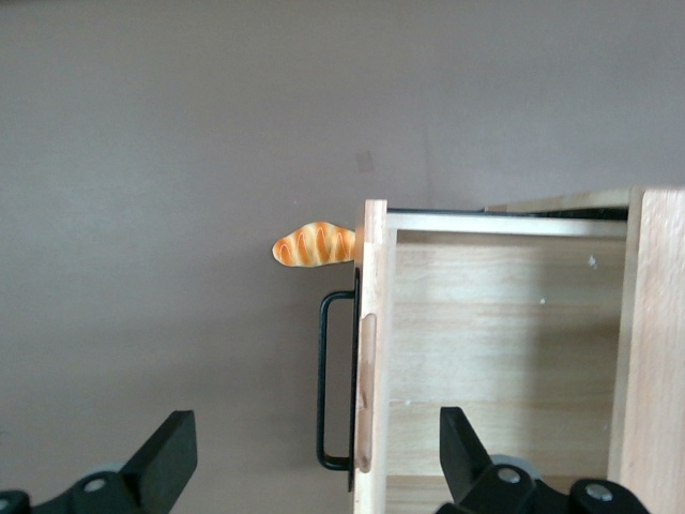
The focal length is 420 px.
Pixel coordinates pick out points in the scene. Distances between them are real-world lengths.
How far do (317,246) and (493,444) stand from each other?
329 mm

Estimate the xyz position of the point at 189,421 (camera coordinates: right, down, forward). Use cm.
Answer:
(-5.3, 5.4, 14.1)

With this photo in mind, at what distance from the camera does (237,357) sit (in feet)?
2.08

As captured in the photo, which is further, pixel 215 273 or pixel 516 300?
pixel 215 273

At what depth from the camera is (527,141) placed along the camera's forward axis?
2.054ft

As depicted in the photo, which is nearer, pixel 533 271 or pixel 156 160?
pixel 533 271

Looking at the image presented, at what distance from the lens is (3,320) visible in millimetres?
619

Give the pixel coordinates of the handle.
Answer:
[324,375]

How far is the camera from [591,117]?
626mm

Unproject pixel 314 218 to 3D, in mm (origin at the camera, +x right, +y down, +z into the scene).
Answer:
(-47, -66, 623)

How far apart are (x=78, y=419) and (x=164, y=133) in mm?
455

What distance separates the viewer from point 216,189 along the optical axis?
0.61 meters

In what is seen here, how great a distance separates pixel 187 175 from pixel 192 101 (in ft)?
0.35

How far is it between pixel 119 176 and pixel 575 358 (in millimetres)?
644

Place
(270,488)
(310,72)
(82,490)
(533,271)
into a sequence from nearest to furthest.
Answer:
(82,490), (533,271), (310,72), (270,488)

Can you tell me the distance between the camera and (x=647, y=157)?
63.4 centimetres

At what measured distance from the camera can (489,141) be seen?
0.62 metres

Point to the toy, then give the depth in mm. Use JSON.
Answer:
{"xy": [314, 246], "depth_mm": 588}

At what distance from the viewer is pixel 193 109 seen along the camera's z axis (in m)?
0.60
